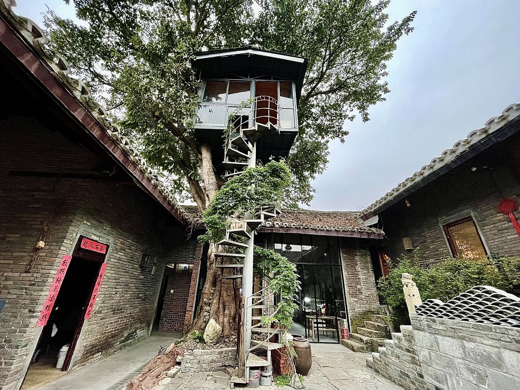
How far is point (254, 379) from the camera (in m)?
3.178
